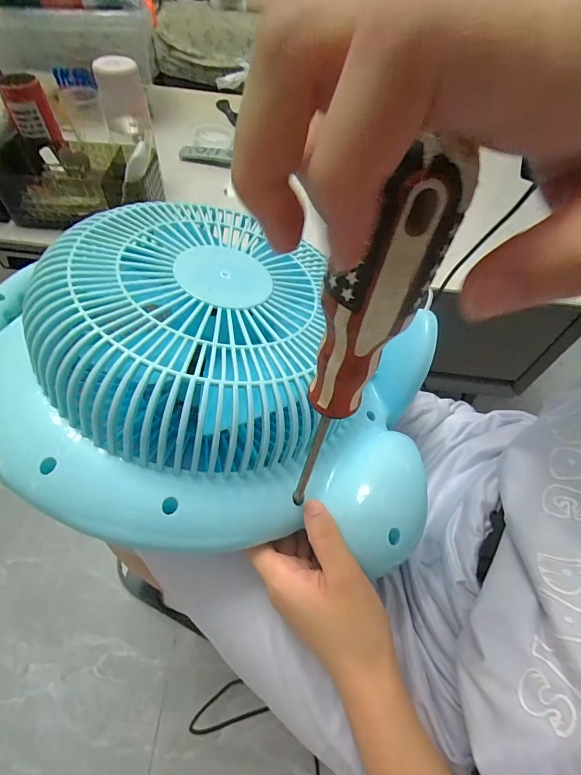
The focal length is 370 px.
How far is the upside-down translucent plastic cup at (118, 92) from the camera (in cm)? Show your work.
Opposite edges: (116, 55), (132, 138)
Physical size ≈ 13.7 cm
Size in the image = sqrt((132 - 116)^2 + (138 - 55)^2) = 85 px
Depth = focal length * physical size / size in the image = 370 * 13.7 / 85 = 59.6 cm
